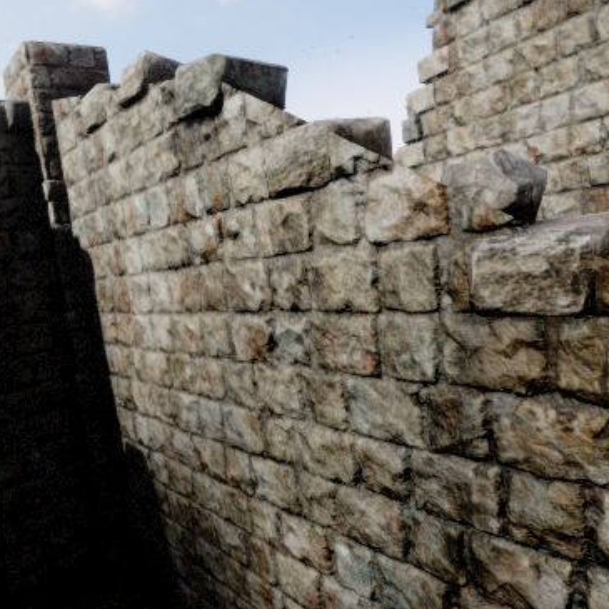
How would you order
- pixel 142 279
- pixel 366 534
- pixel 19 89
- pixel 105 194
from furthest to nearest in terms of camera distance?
pixel 19 89
pixel 105 194
pixel 142 279
pixel 366 534

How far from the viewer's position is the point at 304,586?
4966mm

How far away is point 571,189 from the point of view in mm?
7630

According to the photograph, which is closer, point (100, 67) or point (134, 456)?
point (134, 456)

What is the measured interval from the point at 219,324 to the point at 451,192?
2.73m

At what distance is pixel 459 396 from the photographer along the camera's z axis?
11.6 ft

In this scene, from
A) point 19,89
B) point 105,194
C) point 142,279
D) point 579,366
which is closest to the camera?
point 579,366

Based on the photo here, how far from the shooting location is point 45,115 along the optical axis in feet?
25.2

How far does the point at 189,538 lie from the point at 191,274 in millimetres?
3541

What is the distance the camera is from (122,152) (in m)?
6.26

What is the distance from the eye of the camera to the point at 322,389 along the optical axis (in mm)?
4380

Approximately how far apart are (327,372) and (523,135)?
5.48m

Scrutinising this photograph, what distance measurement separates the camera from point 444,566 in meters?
3.81

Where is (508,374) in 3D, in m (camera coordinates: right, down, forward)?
(1.16, 0.41, 3.28)

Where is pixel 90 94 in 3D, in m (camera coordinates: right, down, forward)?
(-2.72, -2.66, 6.56)

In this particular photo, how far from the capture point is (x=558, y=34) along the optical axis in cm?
744

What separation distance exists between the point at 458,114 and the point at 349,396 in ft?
20.4

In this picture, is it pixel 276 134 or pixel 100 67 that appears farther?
pixel 100 67

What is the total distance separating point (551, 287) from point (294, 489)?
2912 millimetres

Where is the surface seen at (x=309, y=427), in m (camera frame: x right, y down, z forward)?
(0.02, 1.06, 4.57)

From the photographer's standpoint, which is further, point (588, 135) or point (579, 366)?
point (588, 135)

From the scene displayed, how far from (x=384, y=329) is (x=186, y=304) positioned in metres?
2.63

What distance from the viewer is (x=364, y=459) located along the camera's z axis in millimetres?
4177
